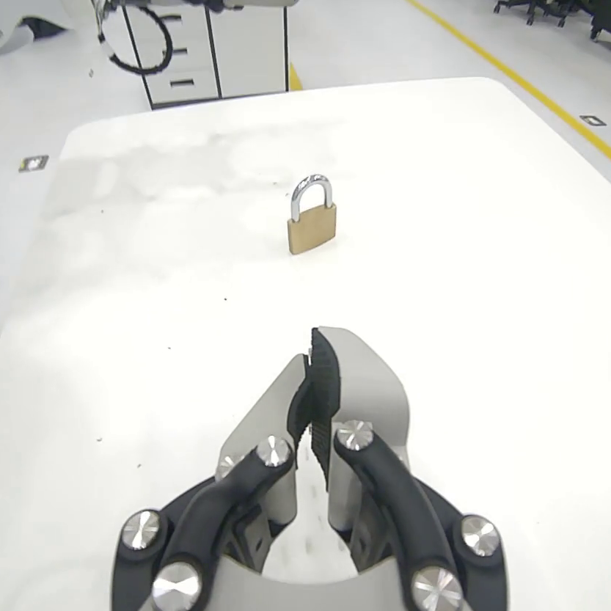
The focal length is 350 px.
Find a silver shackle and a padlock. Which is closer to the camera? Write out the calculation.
Silver shackle: at (312, 180), depth ≈ 26.8 cm
Padlock: at (312, 228), depth ≈ 29.6 cm
Compare the depths: 26.8 < 29.6
Closer: silver shackle
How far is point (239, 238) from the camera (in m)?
0.319
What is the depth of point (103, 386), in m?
0.239
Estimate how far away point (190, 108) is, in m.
0.475
